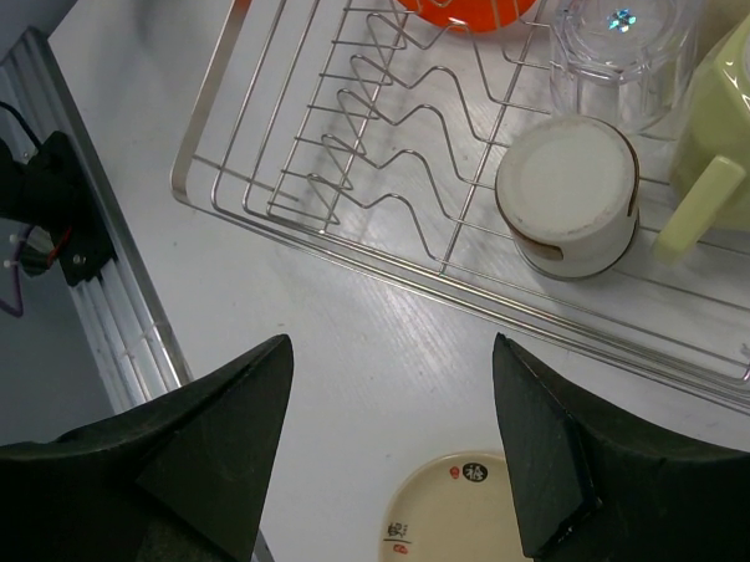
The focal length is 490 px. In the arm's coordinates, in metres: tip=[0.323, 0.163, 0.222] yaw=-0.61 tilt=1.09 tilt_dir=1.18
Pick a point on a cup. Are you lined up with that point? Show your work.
Cup: pixel (569, 197)
Where the gripper would land, going straight down: (523, 361)
Gap right in the image ≈ 0.046 m
Gap up in the image ≈ 0.075 m
Image right, in the arm's axes = (cos(yaw), sin(yaw)) = (cos(-0.61), sin(-0.61)) = (0.820, -0.573)
Image up, in the arm's axes = (-sin(yaw), cos(yaw)) = (0.573, 0.820)
Move = gap right × image right + gap up × image up = 0.046 × (0.820, -0.573) + 0.075 × (0.573, 0.820) = (0.081, 0.035) m
Target = tip + move = (0.323, 0.163) + (0.081, 0.035) = (0.404, 0.198) m
Distance to move = √(0.081² + 0.035²) = 0.088 m
Lined up (within 0.02 m)? 0.088 ≥ 0.02, so no
